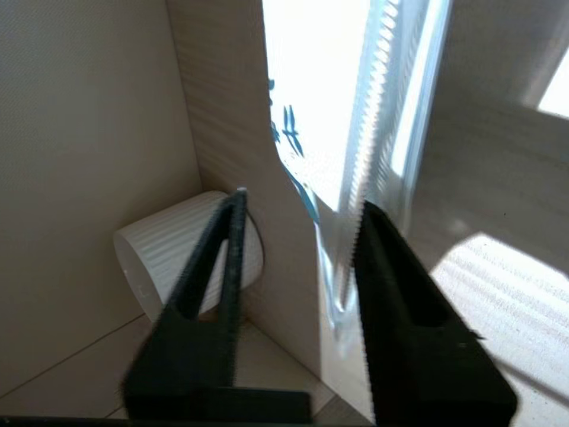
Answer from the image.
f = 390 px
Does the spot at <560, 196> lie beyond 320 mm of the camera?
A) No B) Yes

A)

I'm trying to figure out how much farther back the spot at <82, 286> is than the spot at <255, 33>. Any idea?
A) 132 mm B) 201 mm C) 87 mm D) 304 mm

C)

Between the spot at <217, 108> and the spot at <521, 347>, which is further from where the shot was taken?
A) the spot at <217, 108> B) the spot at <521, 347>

A)

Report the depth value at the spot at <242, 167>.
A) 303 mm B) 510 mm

A)

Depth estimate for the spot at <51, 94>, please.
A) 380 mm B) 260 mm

B)

